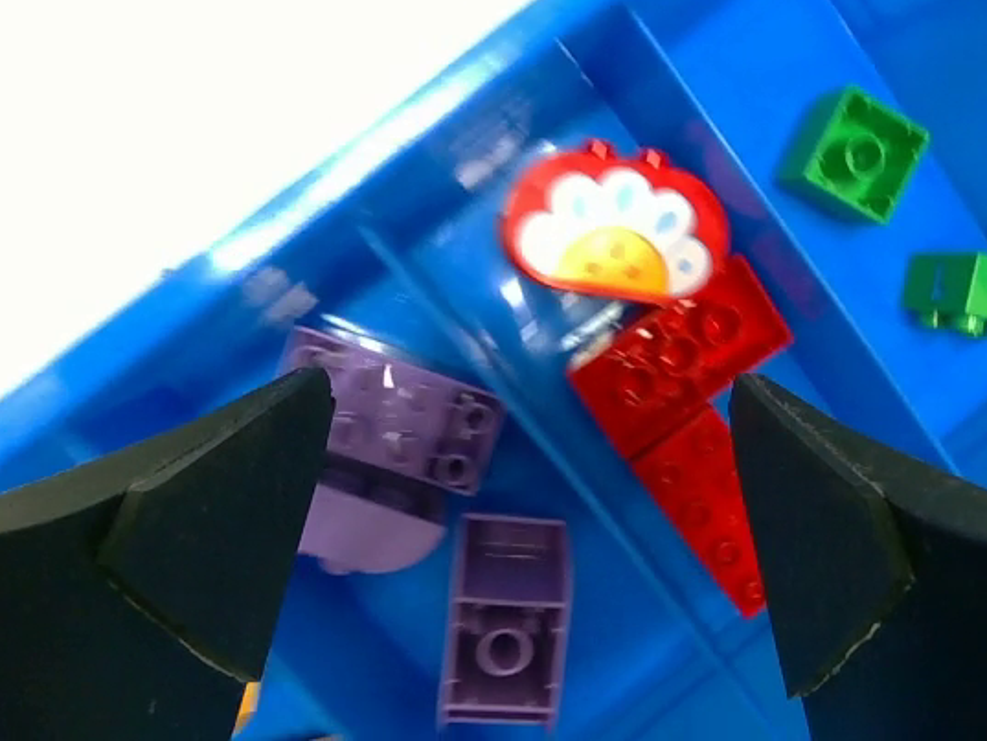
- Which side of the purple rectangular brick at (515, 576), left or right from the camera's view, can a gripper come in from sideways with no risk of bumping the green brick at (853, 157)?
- left
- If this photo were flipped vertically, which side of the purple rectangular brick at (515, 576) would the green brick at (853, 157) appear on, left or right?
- right
